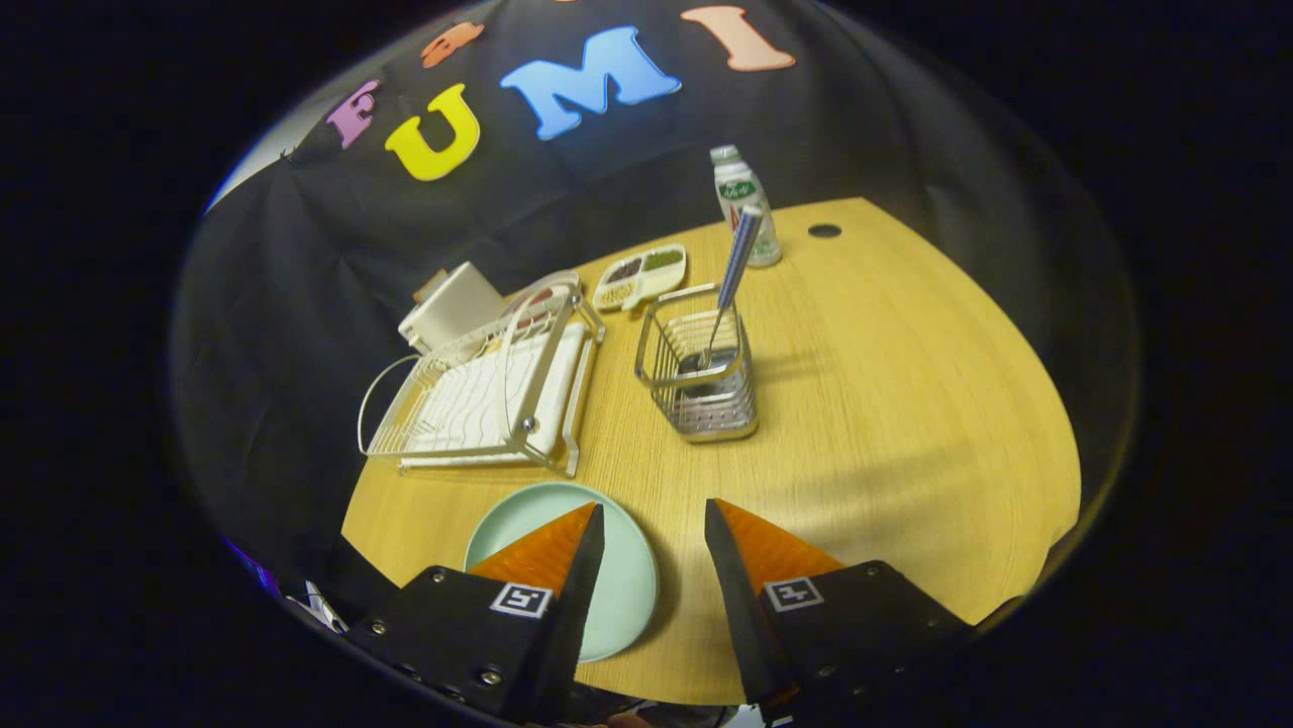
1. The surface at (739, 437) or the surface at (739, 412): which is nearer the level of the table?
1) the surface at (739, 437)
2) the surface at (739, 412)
1)
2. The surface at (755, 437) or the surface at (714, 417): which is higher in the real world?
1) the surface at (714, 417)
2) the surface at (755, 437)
1)
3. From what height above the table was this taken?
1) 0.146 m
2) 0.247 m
2)
